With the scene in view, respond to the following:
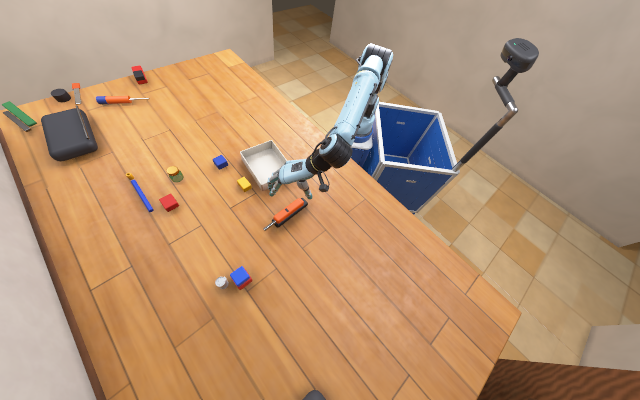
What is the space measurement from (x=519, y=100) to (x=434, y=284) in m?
2.132

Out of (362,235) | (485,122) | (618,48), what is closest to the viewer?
(362,235)

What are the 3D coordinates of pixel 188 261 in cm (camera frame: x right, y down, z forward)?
(-49.2, 23.0, 87.3)

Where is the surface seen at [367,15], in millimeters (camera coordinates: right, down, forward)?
(552, -2145, 2711)

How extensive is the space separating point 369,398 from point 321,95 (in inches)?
104.98

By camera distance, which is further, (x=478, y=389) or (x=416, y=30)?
(x=416, y=30)

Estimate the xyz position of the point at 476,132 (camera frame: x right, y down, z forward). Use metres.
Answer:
(1.671, -0.721, 2.491)

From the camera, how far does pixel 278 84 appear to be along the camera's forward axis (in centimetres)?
267.6

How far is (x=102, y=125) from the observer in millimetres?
1143

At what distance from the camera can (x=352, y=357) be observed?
0.785 metres

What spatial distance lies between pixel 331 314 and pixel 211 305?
422mm

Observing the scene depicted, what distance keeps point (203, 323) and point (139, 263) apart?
33.0cm

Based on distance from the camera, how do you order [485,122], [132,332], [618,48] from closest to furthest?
[132,332] < [618,48] < [485,122]

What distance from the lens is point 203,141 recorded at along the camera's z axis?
46.18 inches

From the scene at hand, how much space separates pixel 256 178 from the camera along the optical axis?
1.043 meters

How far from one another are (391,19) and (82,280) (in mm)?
3251

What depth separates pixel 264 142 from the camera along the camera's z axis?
4.009 feet

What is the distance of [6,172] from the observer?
92.4 cm

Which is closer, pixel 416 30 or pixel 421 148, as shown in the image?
pixel 421 148

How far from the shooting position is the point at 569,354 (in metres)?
1.584

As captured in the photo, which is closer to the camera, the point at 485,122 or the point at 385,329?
the point at 385,329

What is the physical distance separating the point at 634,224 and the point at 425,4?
8.687 ft

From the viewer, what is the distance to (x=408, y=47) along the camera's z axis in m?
2.557
